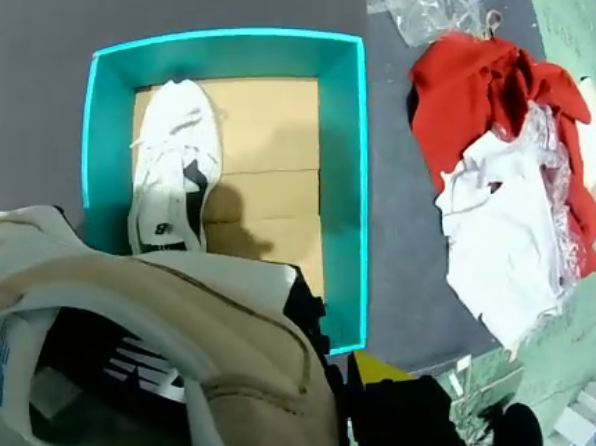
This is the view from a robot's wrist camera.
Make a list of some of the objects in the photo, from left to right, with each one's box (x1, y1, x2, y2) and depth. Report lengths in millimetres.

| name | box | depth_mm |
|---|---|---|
| teal box | [82, 28, 369, 353] | 314 |
| cardboard box | [82, 28, 369, 355] | 385 |
| clear plastic bag | [518, 102, 582, 295] | 1235 |

